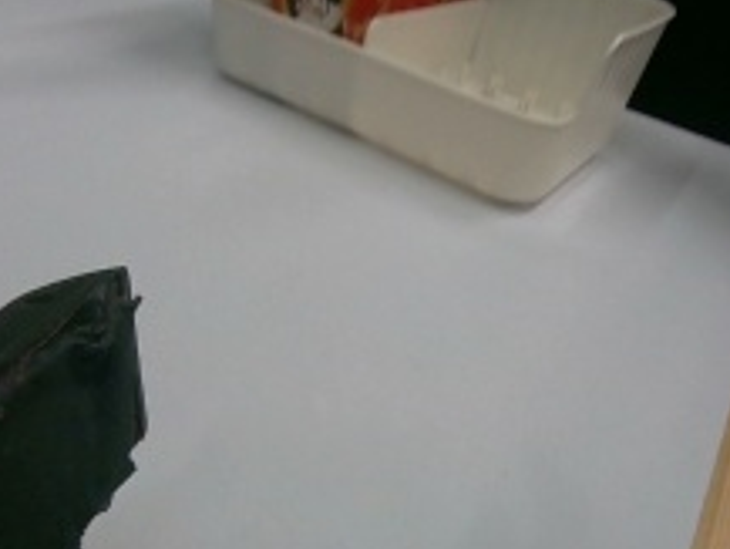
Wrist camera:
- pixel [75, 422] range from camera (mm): 77
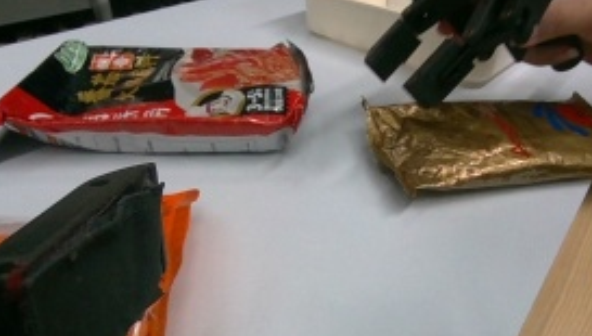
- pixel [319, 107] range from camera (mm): 377
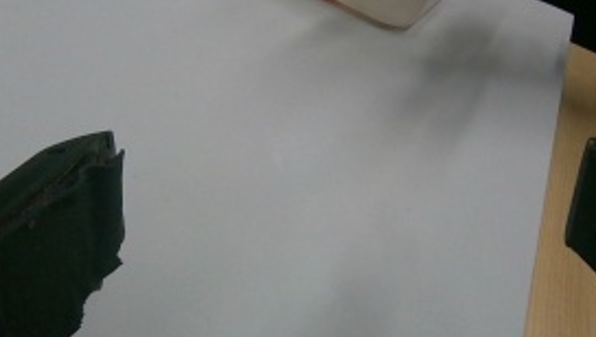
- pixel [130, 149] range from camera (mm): 194
